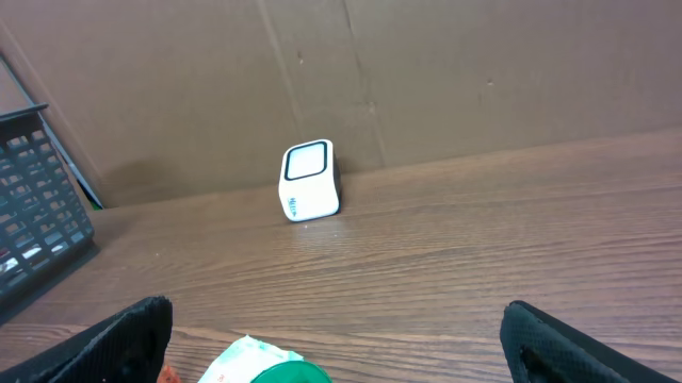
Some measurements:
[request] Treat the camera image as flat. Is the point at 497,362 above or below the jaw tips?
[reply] below
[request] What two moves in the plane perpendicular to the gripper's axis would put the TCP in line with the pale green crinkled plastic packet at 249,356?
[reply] left 75 mm and down 176 mm
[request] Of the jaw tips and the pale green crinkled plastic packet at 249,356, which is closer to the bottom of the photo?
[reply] the pale green crinkled plastic packet at 249,356
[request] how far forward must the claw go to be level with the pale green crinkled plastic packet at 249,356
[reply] 132 mm
